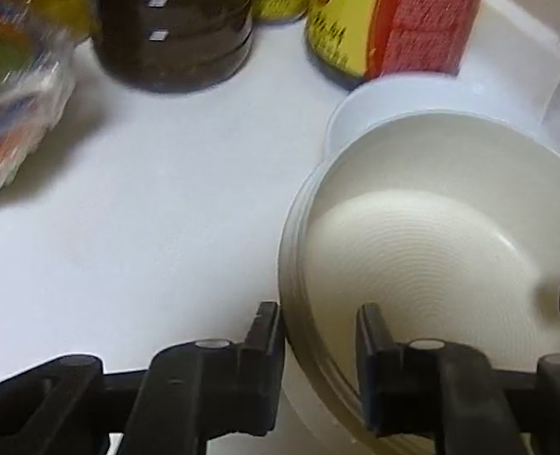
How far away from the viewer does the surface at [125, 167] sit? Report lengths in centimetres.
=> 34.9
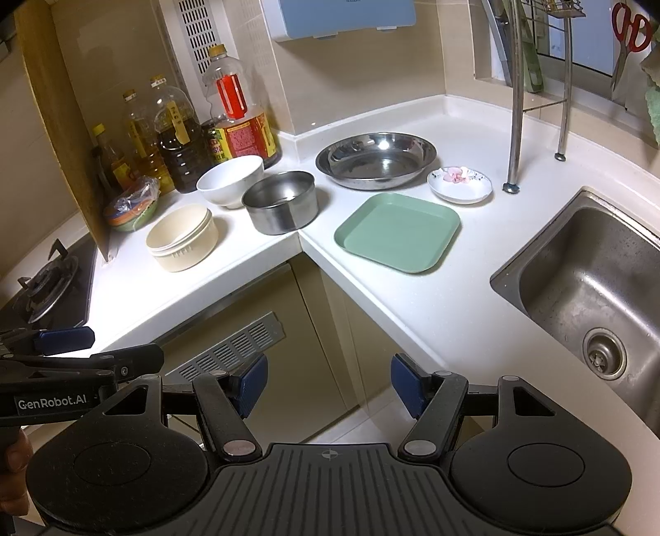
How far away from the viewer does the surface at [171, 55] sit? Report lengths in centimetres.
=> 51.7
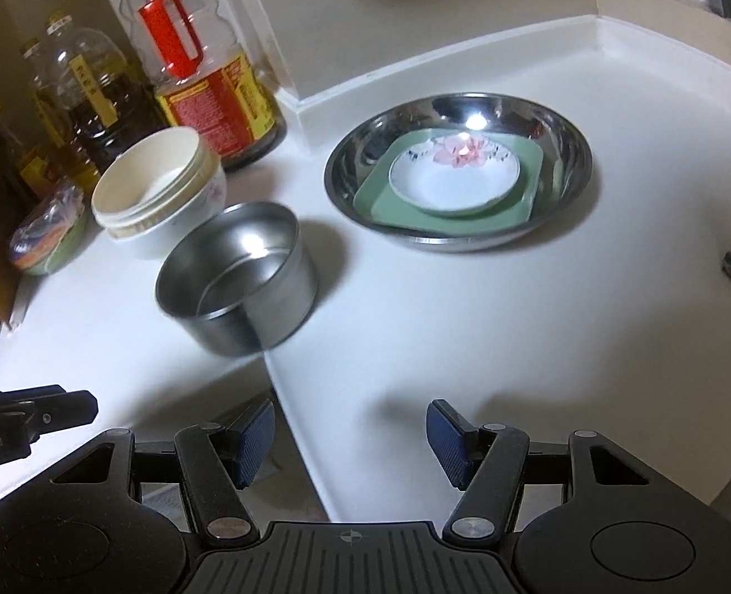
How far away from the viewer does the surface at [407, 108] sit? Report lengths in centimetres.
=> 37.3
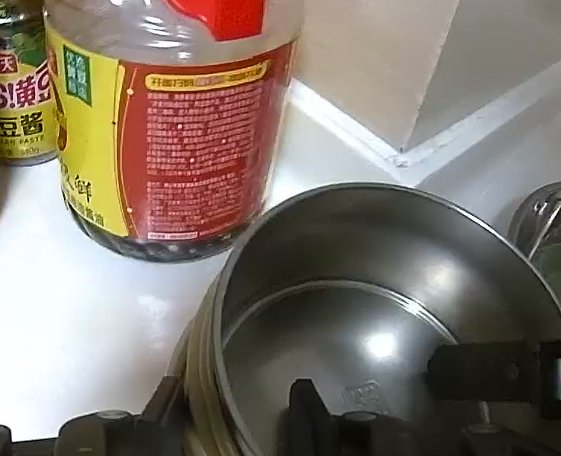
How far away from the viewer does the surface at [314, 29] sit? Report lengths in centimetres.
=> 28.4
